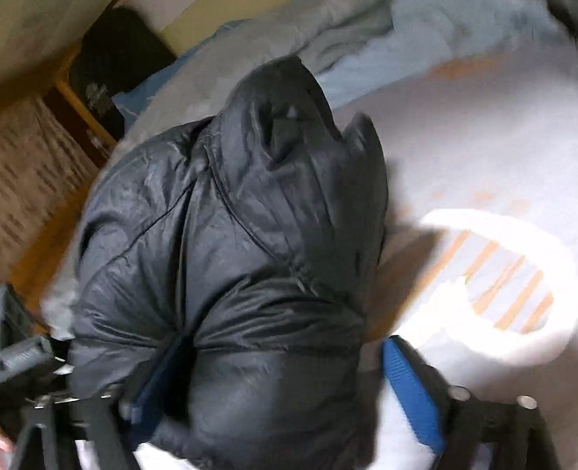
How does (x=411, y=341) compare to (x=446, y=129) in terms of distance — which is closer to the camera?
(x=411, y=341)

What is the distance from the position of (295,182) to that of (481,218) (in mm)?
101

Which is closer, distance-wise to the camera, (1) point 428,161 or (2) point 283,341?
(2) point 283,341

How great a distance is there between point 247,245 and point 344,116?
327mm

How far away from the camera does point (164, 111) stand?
583 millimetres

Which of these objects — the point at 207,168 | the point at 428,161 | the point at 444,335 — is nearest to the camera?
the point at 444,335

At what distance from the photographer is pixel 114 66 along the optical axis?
0.787 meters

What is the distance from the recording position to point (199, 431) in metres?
0.070

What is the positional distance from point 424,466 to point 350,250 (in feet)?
0.288

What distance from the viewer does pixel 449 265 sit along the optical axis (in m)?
0.111

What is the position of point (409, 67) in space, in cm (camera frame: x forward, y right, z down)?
(32.4, 18.2, -26.3)

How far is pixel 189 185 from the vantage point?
0.108 metres

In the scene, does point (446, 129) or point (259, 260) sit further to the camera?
point (446, 129)

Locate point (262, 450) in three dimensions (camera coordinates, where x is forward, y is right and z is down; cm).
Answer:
(6.6, -0.9, 6.9)

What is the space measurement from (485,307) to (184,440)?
0.419 feet

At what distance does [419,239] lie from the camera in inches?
5.26

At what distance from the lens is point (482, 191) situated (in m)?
0.128

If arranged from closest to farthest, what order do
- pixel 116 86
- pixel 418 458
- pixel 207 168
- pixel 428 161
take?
pixel 418 458 < pixel 207 168 < pixel 428 161 < pixel 116 86

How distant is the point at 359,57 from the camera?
13.98 inches

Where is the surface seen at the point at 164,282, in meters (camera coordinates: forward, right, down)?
(0.102, -0.052, 0.019)

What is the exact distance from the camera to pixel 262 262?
9.2 centimetres

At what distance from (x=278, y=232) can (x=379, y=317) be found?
2.43 inches

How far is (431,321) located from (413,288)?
2.0 centimetres
